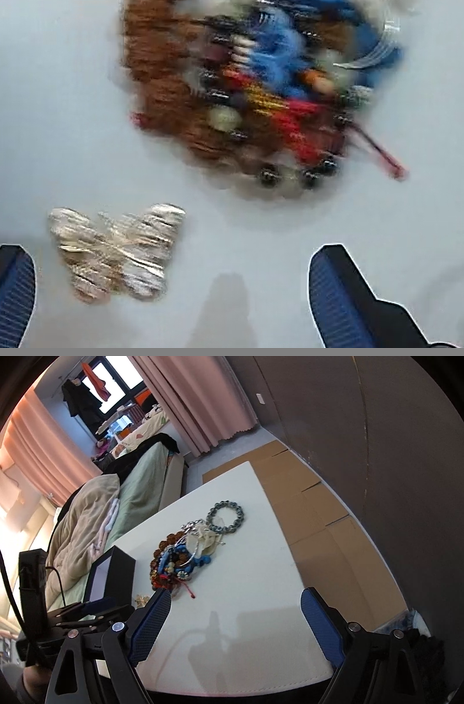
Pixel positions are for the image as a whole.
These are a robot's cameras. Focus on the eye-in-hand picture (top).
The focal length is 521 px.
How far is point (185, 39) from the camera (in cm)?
17.7
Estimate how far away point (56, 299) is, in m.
0.15
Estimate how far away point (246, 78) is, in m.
0.16
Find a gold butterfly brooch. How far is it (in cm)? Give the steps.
Pixel: (117, 249)
Endpoints: (60, 256), (172, 252)
Apparent size = sqrt((172 - 60)^2 + (256 - 252)^2) = 112 px
Actual size: about 3.6 cm
Depth = focal length * actual size / apparent size = 521 * 3.6 / 112 = 16.7 cm
